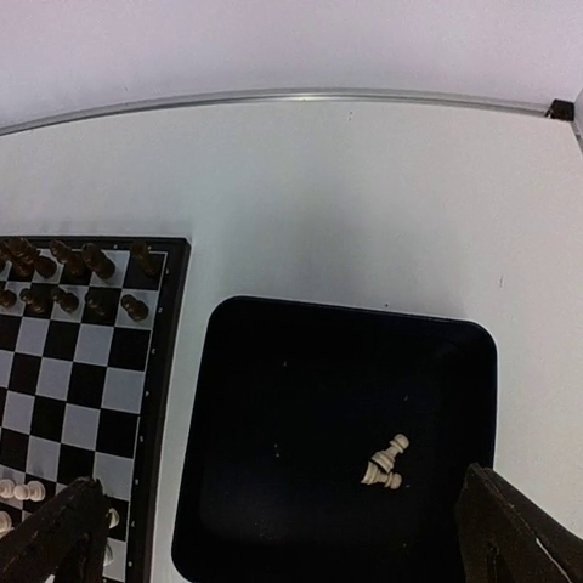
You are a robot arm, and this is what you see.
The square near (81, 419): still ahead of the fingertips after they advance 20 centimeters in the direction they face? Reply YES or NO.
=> NO
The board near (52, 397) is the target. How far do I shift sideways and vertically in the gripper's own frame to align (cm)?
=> 17.9 centimeters left / 11.3 centimeters down
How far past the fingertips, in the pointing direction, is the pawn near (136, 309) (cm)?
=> 19.7 centimeters
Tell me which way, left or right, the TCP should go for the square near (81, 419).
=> left
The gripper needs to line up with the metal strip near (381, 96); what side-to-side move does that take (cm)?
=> 11.0 centimeters right
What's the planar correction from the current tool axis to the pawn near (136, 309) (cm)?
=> 10.6 centimeters left / 5.3 centimeters down
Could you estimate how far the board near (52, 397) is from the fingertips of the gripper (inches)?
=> 10.5 inches
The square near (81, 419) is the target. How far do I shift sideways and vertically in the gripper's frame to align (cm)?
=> 15.0 centimeters left / 12.2 centimeters down
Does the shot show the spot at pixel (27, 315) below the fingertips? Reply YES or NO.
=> NO
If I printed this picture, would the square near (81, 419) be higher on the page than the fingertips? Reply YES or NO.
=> YES
